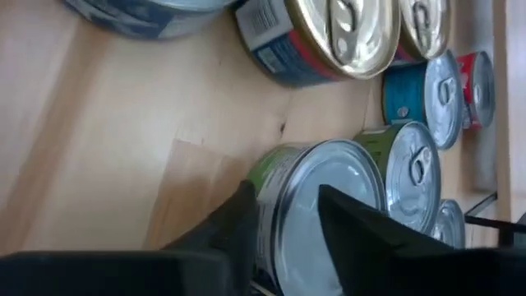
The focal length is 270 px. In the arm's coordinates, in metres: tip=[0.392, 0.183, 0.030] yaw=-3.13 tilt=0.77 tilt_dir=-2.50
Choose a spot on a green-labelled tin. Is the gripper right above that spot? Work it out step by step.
Green-labelled tin: pixel (302, 218)
Going straight down, the gripper lands at: (290, 195)
Error right in the image ≈ 0.008 m
Error up in the image ≈ -0.010 m
Image right, in the arm's axes = (cos(yaw), sin(yaw)) = (cos(-3.13), sin(-3.13)) = (-1.000, -0.012)
Image up, in the arm's axes = (-sin(yaw), cos(yaw)) = (0.012, -1.000)
Move = error right × image right + error up × image up = 0.008 × (-1.000, -0.012) + (-0.010) × (0.012, -1.000) = (-0.008, 0.010) m
New position = tip + move = (0.392, 0.183) + (-0.008, 0.010) = (0.384, 0.193) m
Length of the move = √((-0.008)² + 0.010²) = 0.013 m
Lined up (within 0.02 m)? 0.013 < 0.02, so yes
